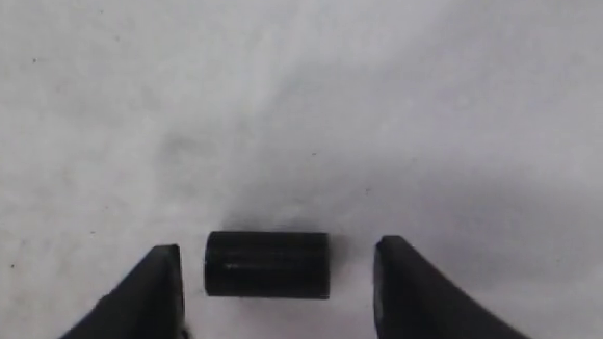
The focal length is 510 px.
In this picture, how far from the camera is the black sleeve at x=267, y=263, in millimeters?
137
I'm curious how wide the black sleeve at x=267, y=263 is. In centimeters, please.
1.7
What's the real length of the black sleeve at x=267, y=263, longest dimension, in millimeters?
33
